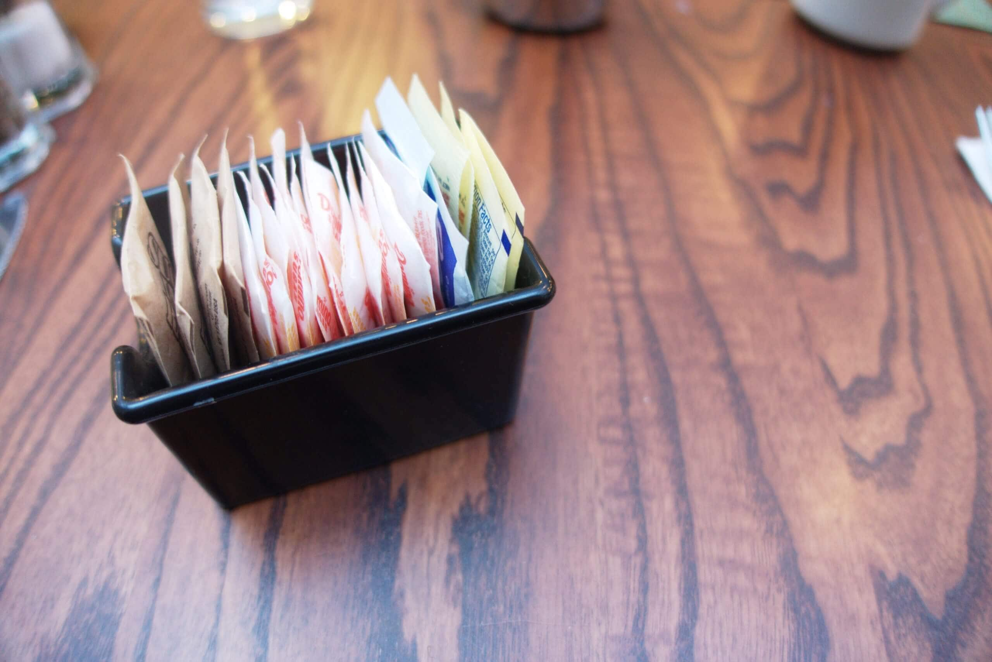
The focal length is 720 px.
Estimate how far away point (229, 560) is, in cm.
19.3
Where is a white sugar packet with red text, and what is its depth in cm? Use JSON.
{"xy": [291, 248], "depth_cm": 17.5}
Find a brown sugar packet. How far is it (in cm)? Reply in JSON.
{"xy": [207, 259], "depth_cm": 16.9}
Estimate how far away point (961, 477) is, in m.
0.212
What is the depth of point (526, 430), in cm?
22.0
